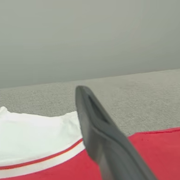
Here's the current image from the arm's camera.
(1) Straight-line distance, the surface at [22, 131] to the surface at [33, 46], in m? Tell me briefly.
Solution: approx 0.373 m
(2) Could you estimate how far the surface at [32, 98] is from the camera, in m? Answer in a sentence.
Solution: It's roughly 0.395 m from the lens.
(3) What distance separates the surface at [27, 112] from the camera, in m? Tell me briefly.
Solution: 0.353 m, roughly.
